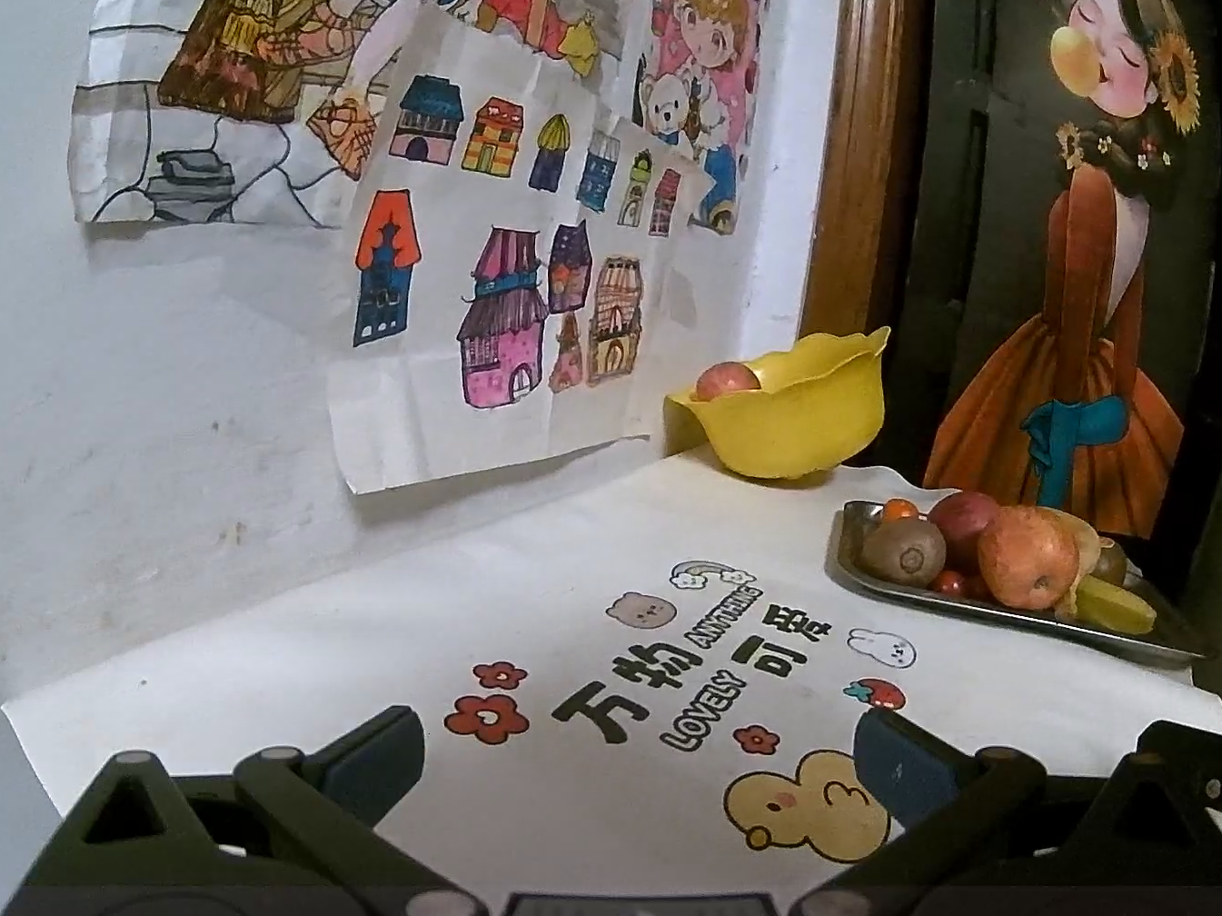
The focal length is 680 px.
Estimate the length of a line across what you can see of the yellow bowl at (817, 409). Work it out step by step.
Physical size ≈ 16.9 cm
Opposite edges: (713, 448), (881, 375)
Size in the image = √((881 - 713)² + (448 - 375)²) = 183 px
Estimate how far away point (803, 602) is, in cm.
39.7
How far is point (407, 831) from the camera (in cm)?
18.8
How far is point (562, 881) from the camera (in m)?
0.182
